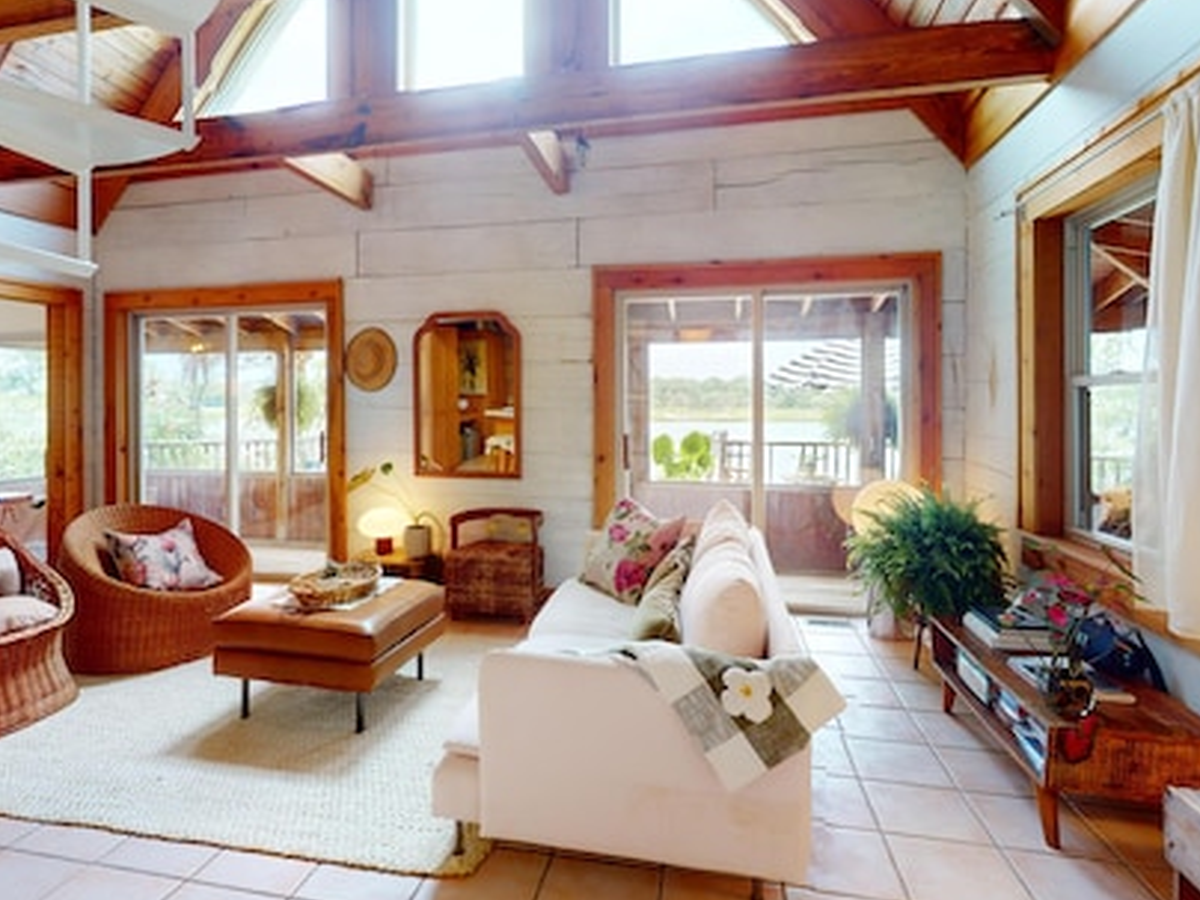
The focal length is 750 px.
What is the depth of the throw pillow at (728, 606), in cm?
207.0
